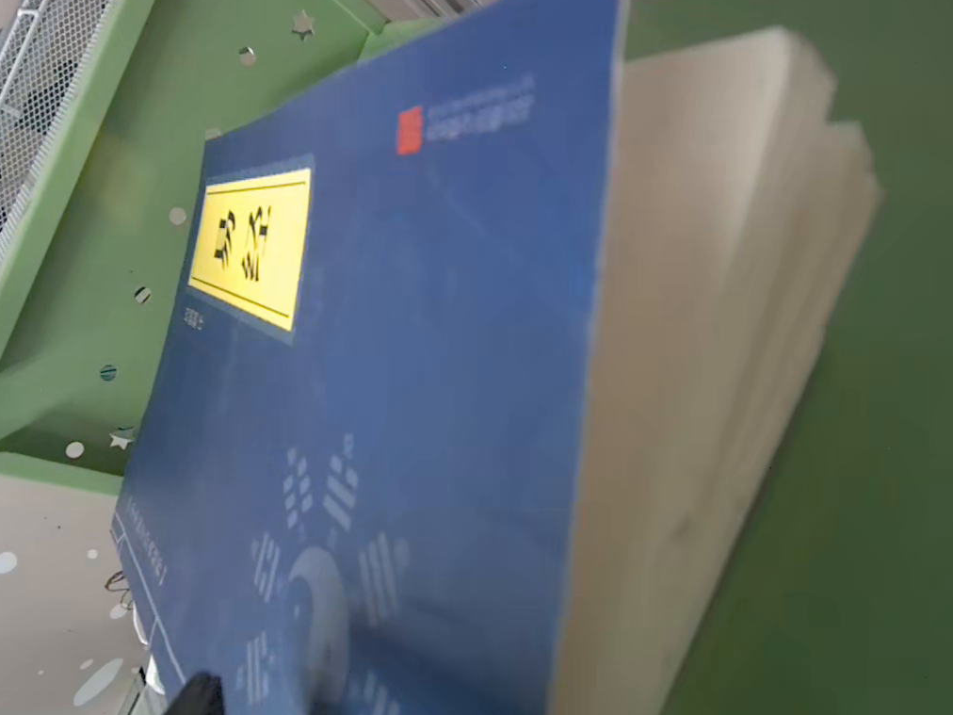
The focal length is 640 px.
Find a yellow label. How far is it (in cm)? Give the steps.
Pixel: (251, 220)
Opposite edges: (239, 309), (258, 177)
Apparent span = sqrt((258 - 239)^2 + (309 - 177)^2) = 133 px
True span ≈ 3.1 cm
Distance from the camera = focal length * true span / apparent span = 640 * 3.1 / 133 = 14.9 cm
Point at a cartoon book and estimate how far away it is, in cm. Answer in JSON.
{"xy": [522, 251], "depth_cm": 6.9}
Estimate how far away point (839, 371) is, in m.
0.102
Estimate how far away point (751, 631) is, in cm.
10.1
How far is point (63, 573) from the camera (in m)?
0.677
